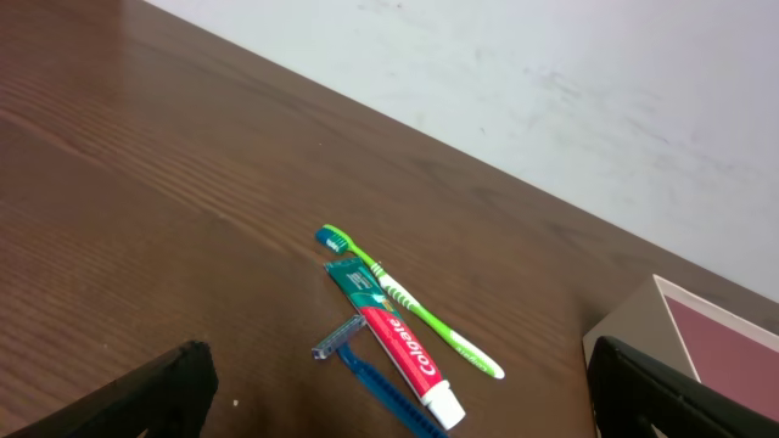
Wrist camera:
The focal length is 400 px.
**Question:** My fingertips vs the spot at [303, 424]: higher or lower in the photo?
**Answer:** higher

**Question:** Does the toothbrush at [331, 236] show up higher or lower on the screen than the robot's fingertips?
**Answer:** higher

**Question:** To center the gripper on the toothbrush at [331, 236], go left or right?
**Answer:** left

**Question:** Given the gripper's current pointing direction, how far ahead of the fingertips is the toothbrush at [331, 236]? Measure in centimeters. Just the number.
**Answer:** 22.2

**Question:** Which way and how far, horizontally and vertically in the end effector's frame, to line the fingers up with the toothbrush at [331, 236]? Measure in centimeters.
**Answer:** left 5.1 and down 8.7

